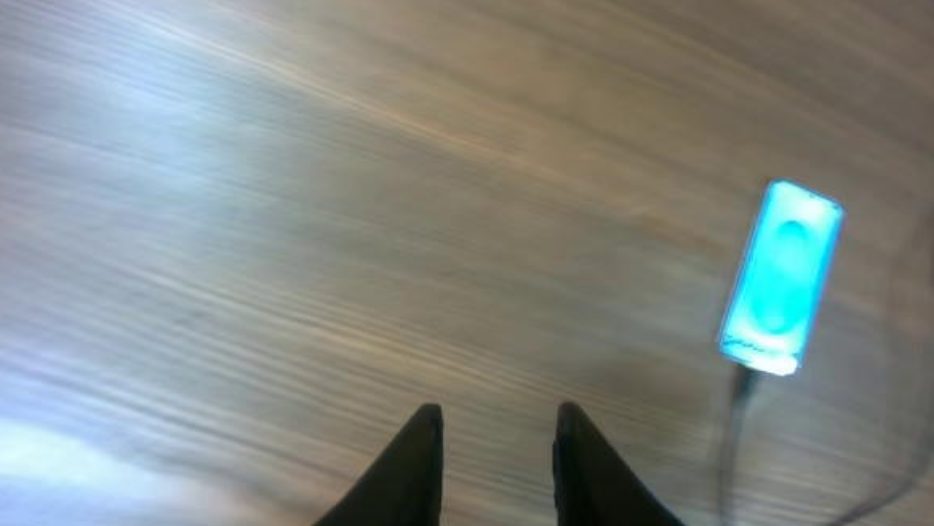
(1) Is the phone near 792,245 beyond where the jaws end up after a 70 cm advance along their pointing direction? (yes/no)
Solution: No.
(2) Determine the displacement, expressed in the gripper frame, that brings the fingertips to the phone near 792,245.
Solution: It's 23.1 cm to the right, 10.8 cm down and 30.1 cm forward in the gripper's frame.
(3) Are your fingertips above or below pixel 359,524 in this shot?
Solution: The fingertips appear above pixel 359,524 in the shot.
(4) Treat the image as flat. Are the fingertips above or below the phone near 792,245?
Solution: In the image, the fingertips are below the phone near 792,245.
